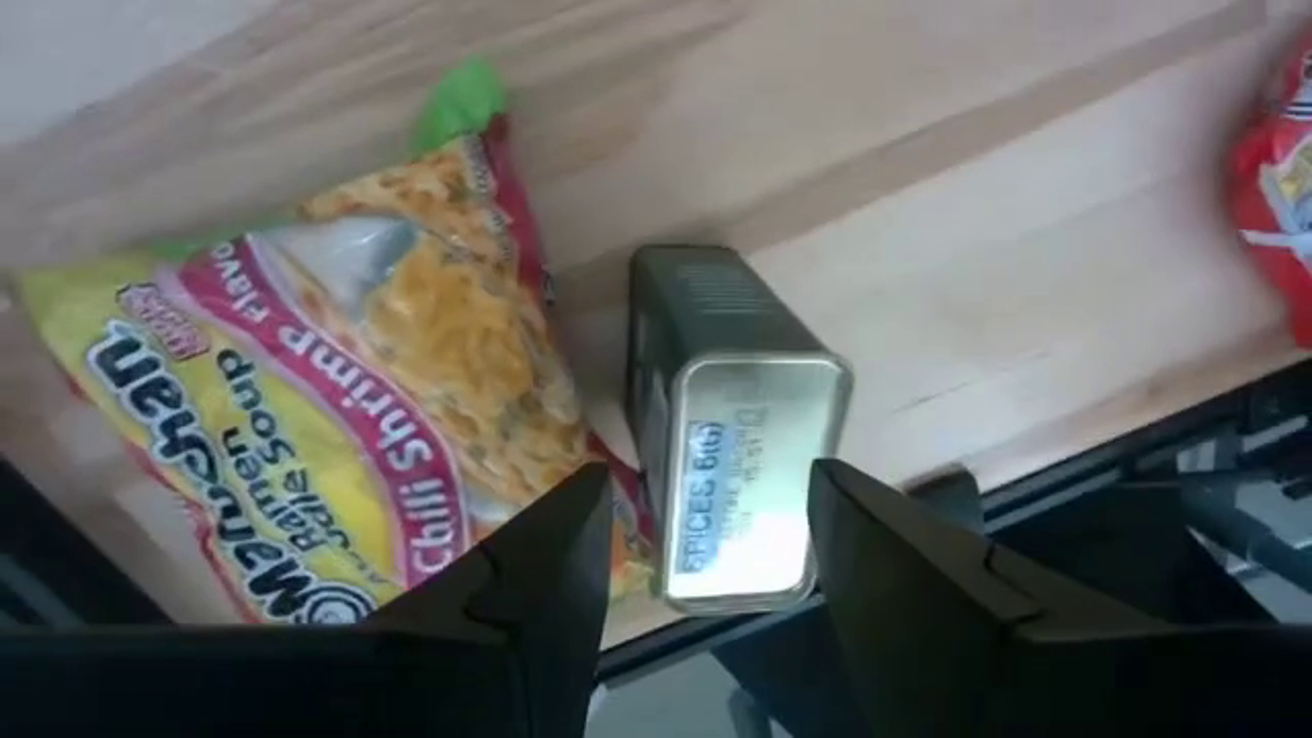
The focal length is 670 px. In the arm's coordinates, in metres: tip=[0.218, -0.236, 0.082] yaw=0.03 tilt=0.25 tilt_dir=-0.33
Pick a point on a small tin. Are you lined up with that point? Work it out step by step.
Small tin: pixel (722, 452)
Going straight down, the gripper lands at: (694, 442)
Offset right in the image ≈ 0.005 m
Offset up in the image ≈ -0.002 m
Image right, in the arm's axes = (cos(yaw), sin(yaw)) = (cos(0.03), sin(0.03)) = (1.000, 0.030)
Image up, in the arm's axes = (-sin(yaw), cos(yaw)) = (-0.030, 1.000)
Move = offset right · image right + offset up · image up = 0.005 · (1.000, 0.030) + (-0.002) · (-0.030, 1.000) = (0.005, -0.002) m
Target = tip + move = (0.218, -0.236) + (0.005, -0.002) = (0.223, -0.238) m
Length of the move = √(0.005² + (-0.002)²) = 0.005 m
Lined up (within 0.02 m)? 0.005 < 0.02, so yes
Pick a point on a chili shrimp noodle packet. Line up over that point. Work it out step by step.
Chili shrimp noodle packet: pixel (308, 411)
Going straight down, the gripper lands at: (694, 442)
Offset right in the image ≈ -0.077 m
Offset up in the image ≈ -0.005 m (measured parallel to the ground, though from here the point appears above the landing spot)
Image right, in the arm's axes = (cos(yaw), sin(yaw)) = (cos(0.03), sin(0.03)) = (1.000, 0.030)
Image up, in the arm's axes = (-sin(yaw), cos(yaw)) = (-0.030, 1.000)
Move = offset right · image right + offset up · image up = -0.077 · (1.000, 0.030) + (-0.005) · (-0.030, 1.000) = (-0.077, -0.007) m
Target = tip + move = (0.218, -0.236) + (-0.077, -0.007) = (0.141, -0.243) m
Length of the move = √((-0.077)² + (-0.007)²) = 0.077 m
Already lined up (within 0.02 m)? 0.077 ≥ 0.02, so no
